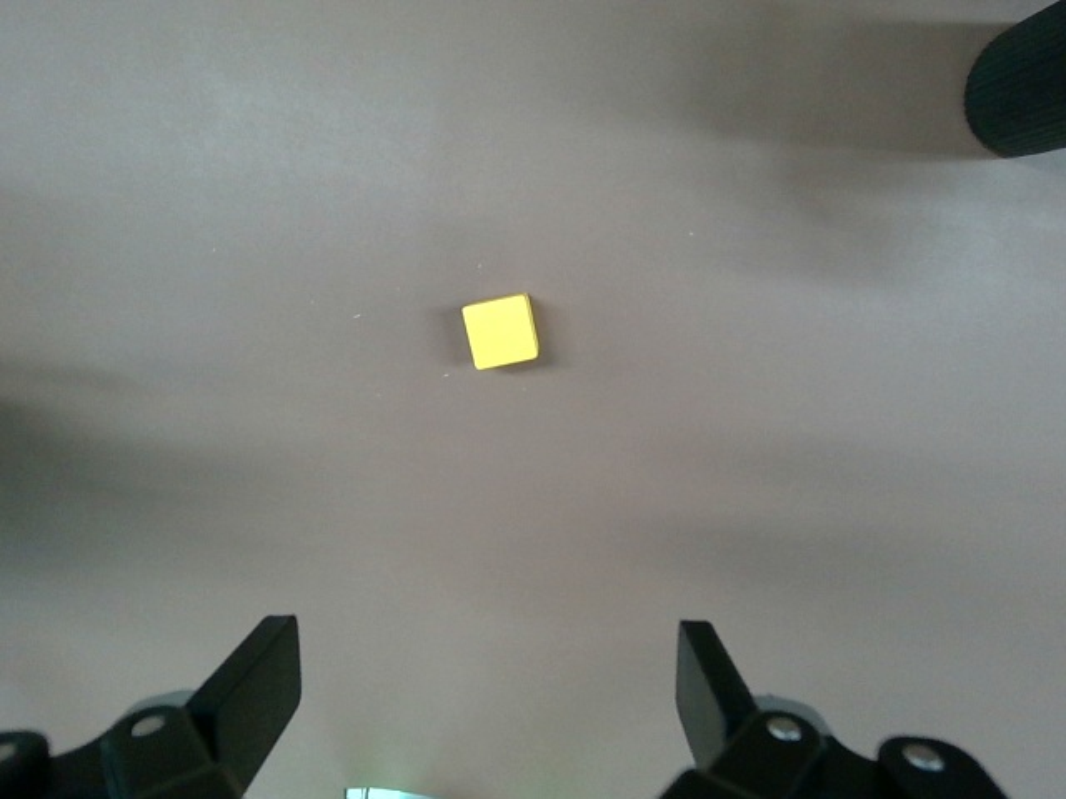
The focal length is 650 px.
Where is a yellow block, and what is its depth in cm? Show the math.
Position in the image: (502, 330)
Endpoints: (466, 339), (536, 325)
Size in the image = sqrt((536 - 466)^2 + (339 - 325)^2) = 71 px
True size: about 5.5 cm
Distance from the camera = focal length * true size / size in the image = 650 * 5.5 / 71 = 50.4 cm
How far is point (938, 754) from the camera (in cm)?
9.5
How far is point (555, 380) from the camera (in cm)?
55.1
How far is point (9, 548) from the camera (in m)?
0.606
